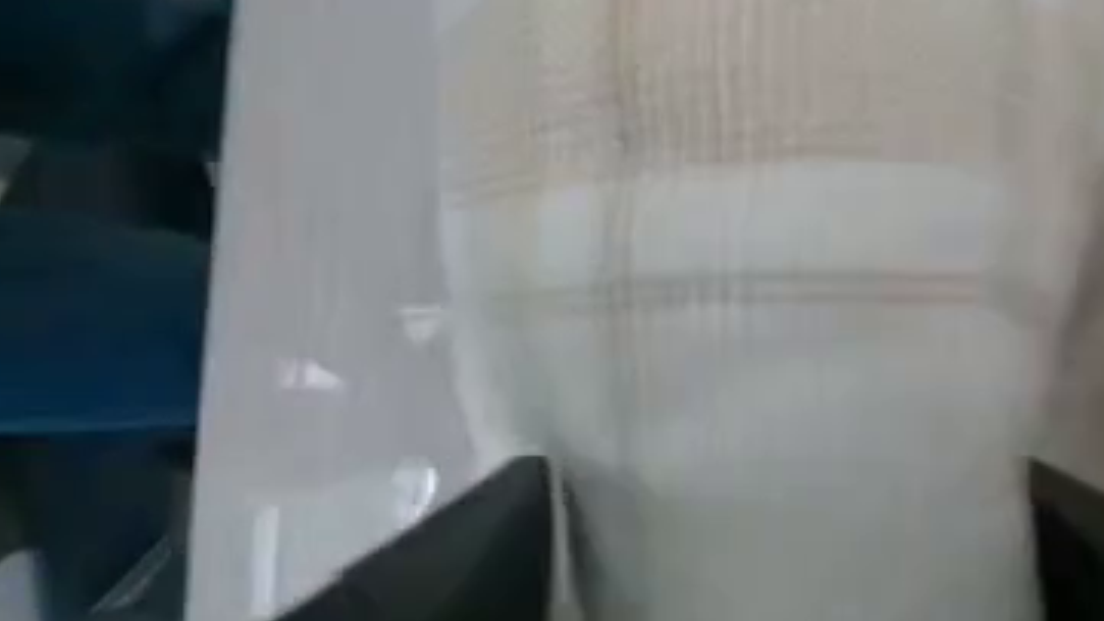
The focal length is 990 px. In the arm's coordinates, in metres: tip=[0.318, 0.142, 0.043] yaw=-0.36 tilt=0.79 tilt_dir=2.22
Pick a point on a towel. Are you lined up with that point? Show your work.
Towel: at (747, 230)
Where the gripper would land if it went straight down: (780, 497)
Gap right in the picture ≈ 0.007 m, after correcting for the viewing angle (in raw pixels, the point is left of the landing spot)
Gap up in the picture ≈ 0.027 m
Picture right, in the arm's axes = (cos(yaw), sin(yaw)) = (cos(-0.36), sin(-0.36)) = (0.936, -0.352)
Picture up, in the arm's axes = (-sin(yaw), cos(yaw)) = (0.352, 0.936)
Move = gap right · picture right + gap up · picture up = 0.007 · (0.936, -0.352) + 0.027 · (0.352, 0.936) = (0.016, 0.023) m
New position = tip + move = (0.318, 0.142) + (0.016, 0.023) = (0.334, 0.165) m
Length of the move = √(0.016² + 0.023²) = 0.028 m
Lined up (within 0.02 m)? 0.028 ≥ 0.02, so no
